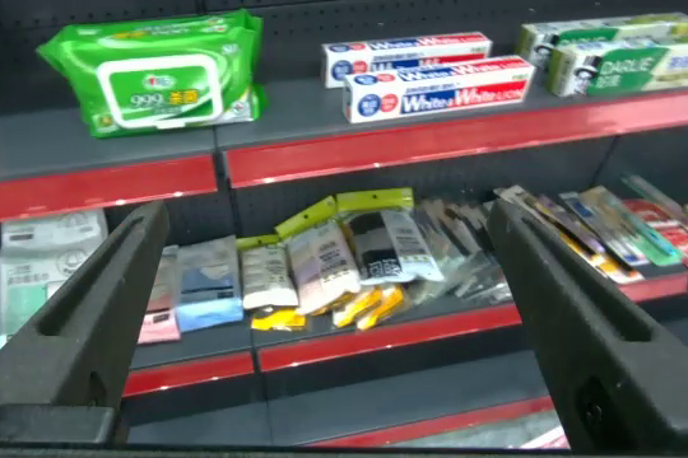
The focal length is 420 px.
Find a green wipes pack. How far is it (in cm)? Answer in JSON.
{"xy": [157, 74], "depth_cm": 41.2}
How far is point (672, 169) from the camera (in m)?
1.01
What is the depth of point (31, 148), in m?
0.46
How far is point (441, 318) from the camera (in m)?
0.72
